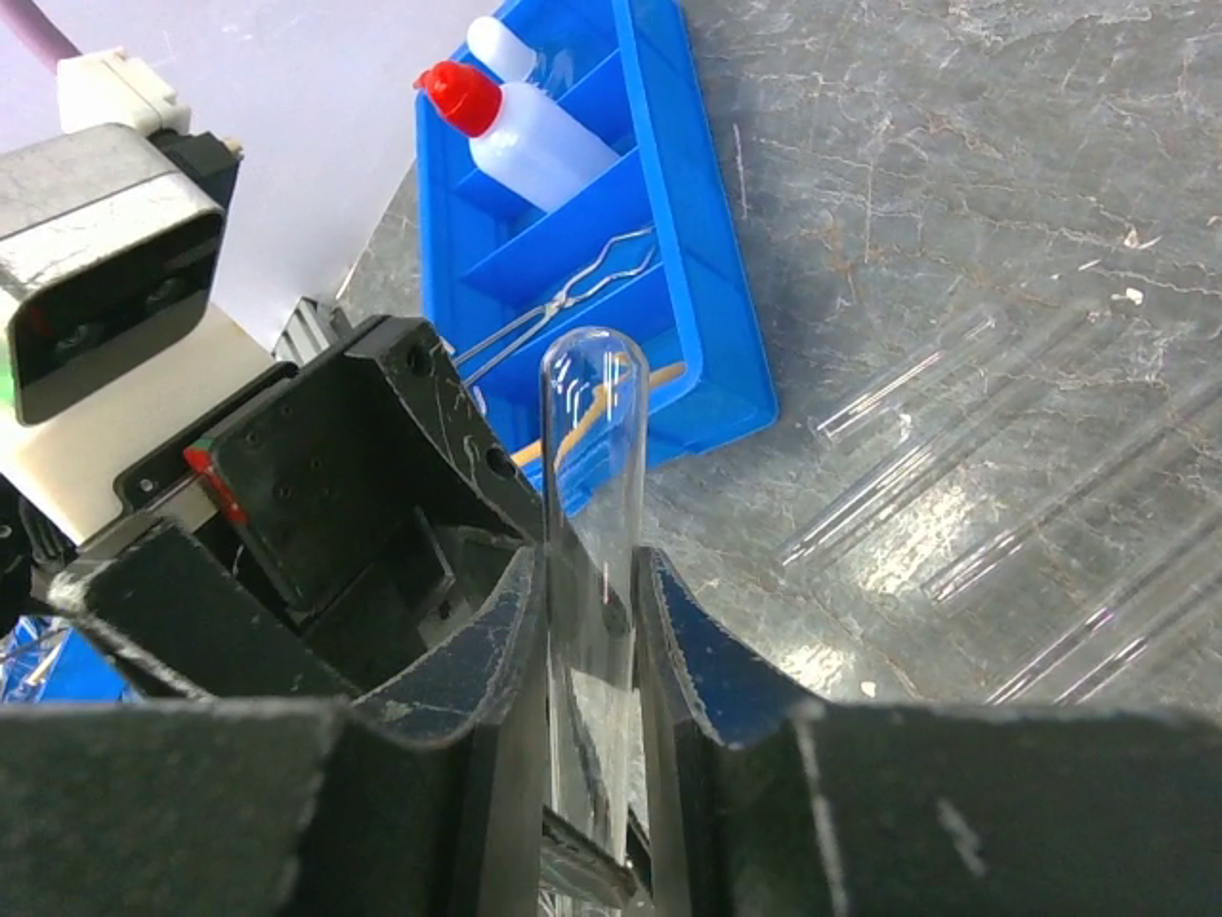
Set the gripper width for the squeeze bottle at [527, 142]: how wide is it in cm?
5.8 cm.
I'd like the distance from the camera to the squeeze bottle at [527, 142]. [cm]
44.0 cm.
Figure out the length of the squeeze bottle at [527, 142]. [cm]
10.9 cm.
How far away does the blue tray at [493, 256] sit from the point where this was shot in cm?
50.2 cm.
